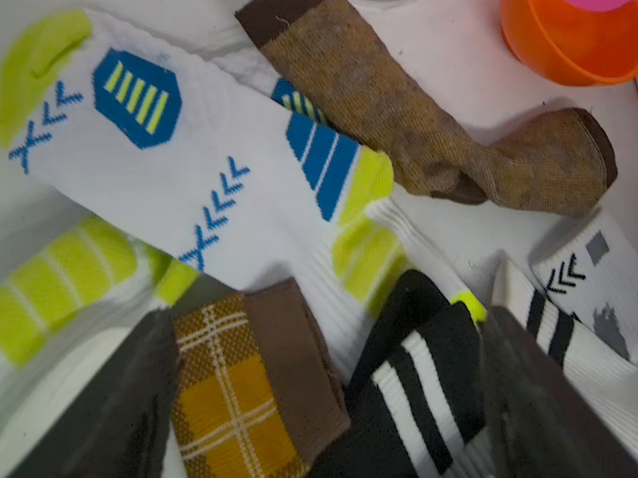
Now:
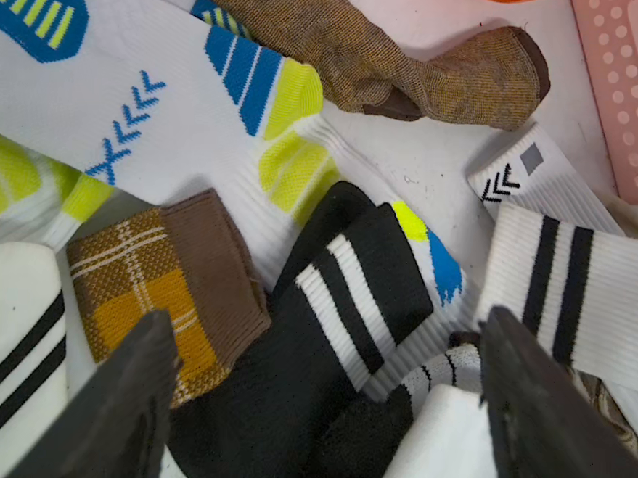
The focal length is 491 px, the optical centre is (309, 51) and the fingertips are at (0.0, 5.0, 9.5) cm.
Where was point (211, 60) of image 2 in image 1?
[292, 146]
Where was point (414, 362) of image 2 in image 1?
[482, 464]
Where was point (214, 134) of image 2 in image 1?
[293, 220]
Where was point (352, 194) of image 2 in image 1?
[424, 287]
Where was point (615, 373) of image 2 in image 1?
out of view
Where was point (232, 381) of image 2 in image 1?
out of view
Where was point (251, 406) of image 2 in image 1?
out of view
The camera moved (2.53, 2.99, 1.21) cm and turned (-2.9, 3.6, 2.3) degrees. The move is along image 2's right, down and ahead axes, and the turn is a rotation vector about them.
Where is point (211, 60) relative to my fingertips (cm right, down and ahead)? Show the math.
Same point in image 1: (292, 146)
Lens distortion: small, but non-square pixels can throw off triangulation
Depth ≈ 24.5 cm
Right of the camera = (x − centre x) × depth ÷ focal length = (211 − 309) × 24.5 ÷ 491 = -4.9 cm
Down from the camera = (y − centre y) × depth ÷ focal length = (60 − 51) × 24.5 ÷ 491 = 0.4 cm
From the fingertips = (right, down, depth) − fingertips = (-4.9, 0.4, 24.5) − (0.0, 5.0, 9.5) = (-4.9, -4.6, 15.0) cm
Would the fingertips close on that exact spot? no
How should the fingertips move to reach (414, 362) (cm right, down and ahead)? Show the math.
Same point in image 1: (482, 464)
Lens distortion: small, but non-square pixels can throw off triangulation
Depth ≈ 25.4 cm
Right of the camera ≈ 5.4 cm
Down from the camera ≈ 15.1 cm
From the fingertips = (right, down, depth) − fingertips = (5.4, 15.1, 25.4) − (0.0, 5.0, 9.5) = (5.4, 10.1, 15.9) cm
Would the fingertips close on that exact spot? no
